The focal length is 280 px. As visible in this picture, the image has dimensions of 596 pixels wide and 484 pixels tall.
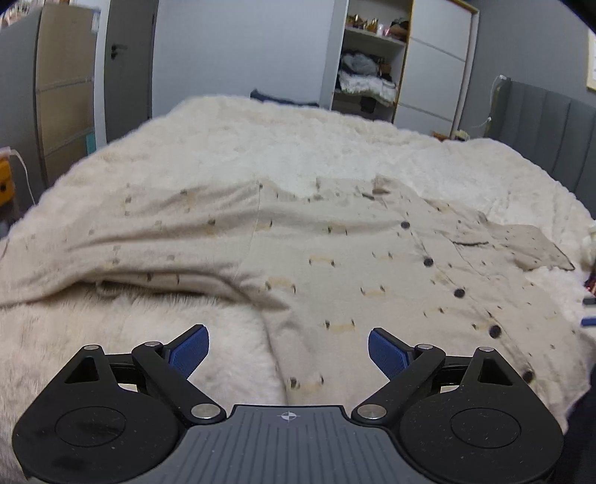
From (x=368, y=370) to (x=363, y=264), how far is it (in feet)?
0.516

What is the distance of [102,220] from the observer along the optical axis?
0.313 meters

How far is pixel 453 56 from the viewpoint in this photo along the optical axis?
157.0 cm

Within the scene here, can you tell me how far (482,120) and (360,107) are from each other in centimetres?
102.5

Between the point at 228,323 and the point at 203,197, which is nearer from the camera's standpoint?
the point at 228,323

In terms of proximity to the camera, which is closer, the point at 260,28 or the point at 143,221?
the point at 143,221

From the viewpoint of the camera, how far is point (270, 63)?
203.3cm

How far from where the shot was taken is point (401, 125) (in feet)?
6.625

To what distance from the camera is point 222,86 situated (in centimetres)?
218.6

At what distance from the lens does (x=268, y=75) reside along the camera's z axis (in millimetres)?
2104

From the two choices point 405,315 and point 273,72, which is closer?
point 405,315

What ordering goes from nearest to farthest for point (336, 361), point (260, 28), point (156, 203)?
point (336, 361) → point (156, 203) → point (260, 28)

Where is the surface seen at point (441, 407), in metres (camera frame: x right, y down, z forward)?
(0.039, 0.036, 0.057)

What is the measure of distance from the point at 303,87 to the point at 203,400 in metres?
2.626

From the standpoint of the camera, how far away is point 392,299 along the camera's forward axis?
31.1 centimetres

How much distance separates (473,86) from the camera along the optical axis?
1605mm

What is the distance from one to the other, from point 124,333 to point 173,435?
20.4cm

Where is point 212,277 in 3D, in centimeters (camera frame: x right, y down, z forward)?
(-7.4, 1.3, 26.5)

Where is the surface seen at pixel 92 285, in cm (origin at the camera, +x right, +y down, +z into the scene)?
(-21.7, 2.5, 25.4)

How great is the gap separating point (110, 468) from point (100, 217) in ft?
1.224

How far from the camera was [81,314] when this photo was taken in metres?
0.220

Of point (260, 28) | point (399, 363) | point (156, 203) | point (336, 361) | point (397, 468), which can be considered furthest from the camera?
point (260, 28)
